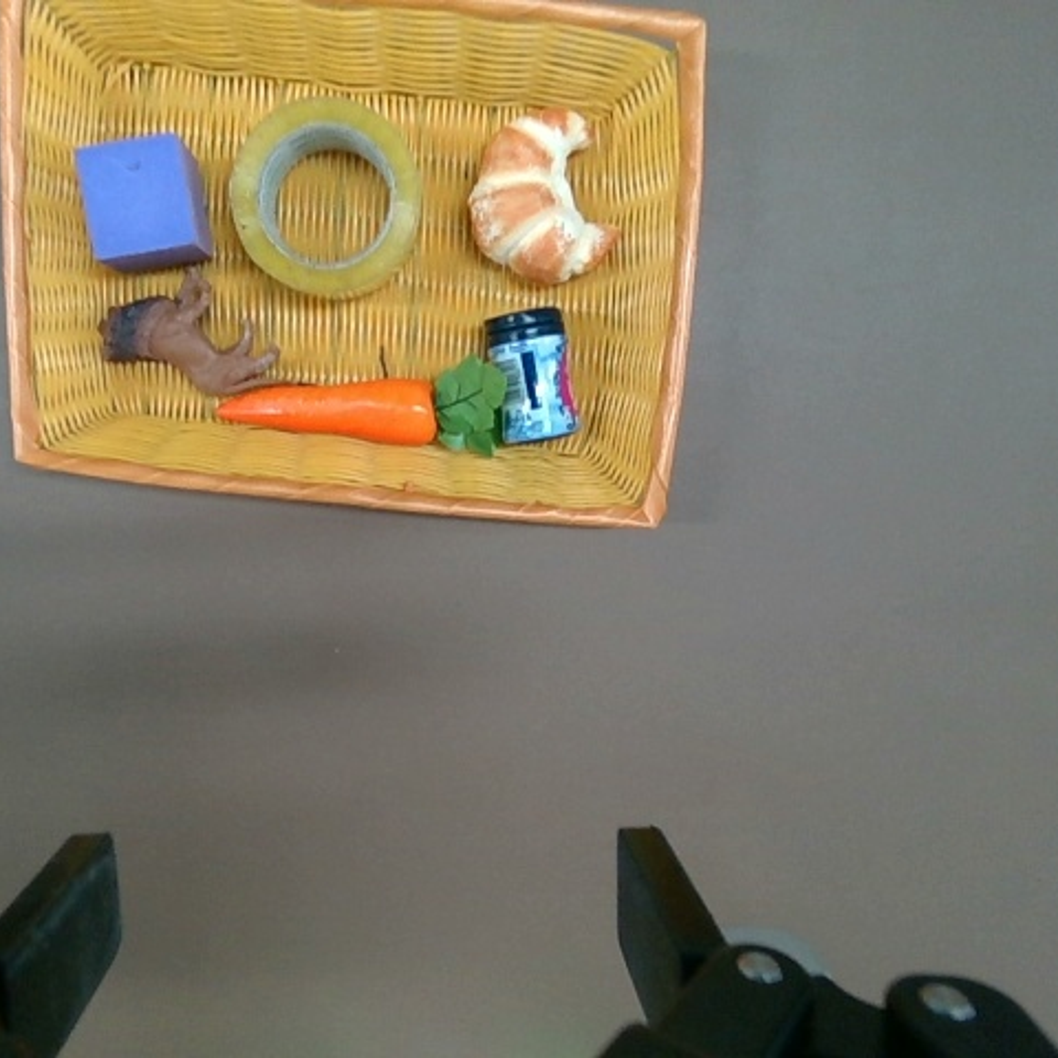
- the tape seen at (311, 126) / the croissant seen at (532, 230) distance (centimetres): 14.5
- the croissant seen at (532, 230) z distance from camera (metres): 0.508
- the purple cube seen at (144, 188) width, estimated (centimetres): 6.7
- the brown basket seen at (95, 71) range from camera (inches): 20.3
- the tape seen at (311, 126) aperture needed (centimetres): 11.2
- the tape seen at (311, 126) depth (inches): 19.8
